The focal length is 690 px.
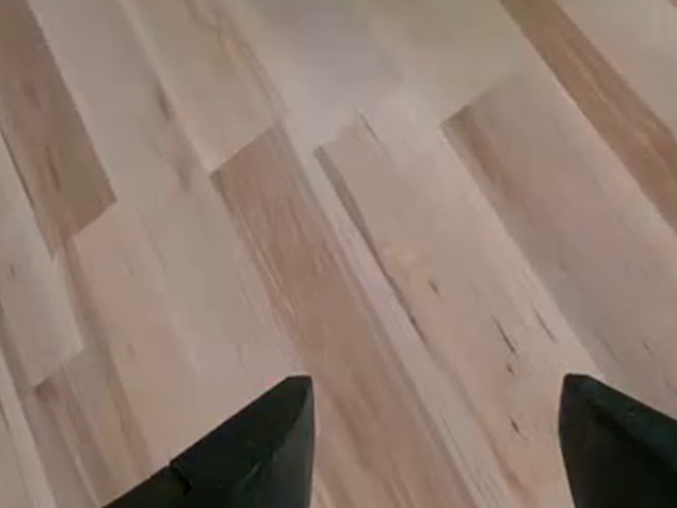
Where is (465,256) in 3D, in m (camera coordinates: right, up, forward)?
(0.045, -0.001, 0.240)

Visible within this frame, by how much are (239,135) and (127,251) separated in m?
0.07

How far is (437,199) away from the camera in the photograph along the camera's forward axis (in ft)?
0.81

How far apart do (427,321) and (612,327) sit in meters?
0.06

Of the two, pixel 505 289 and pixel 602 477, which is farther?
pixel 505 289

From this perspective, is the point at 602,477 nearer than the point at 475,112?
Yes

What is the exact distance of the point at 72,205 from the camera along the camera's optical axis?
321 mm

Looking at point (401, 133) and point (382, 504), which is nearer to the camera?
point (382, 504)

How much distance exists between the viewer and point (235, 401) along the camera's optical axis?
10.53 inches

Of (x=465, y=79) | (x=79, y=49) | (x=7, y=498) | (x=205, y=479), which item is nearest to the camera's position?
(x=205, y=479)

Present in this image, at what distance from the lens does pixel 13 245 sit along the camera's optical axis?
1.088 ft

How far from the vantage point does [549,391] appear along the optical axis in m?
0.22

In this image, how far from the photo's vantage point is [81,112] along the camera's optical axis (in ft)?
1.08

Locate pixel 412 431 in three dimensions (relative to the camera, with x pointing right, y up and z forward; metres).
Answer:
(0.026, -0.062, 0.236)

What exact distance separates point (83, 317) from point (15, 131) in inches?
4.18

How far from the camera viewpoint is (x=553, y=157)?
0.23 m

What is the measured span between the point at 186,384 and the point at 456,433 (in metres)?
0.11

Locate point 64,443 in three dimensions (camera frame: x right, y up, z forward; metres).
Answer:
(-0.118, -0.082, 0.298)

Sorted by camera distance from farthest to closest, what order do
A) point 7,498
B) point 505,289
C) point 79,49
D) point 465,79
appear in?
point 79,49
point 7,498
point 465,79
point 505,289

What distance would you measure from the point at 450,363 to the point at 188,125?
0.508 feet

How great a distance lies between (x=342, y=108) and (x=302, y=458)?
19.8 centimetres

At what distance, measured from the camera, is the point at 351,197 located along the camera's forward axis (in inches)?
10.36

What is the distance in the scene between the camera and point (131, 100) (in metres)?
0.32
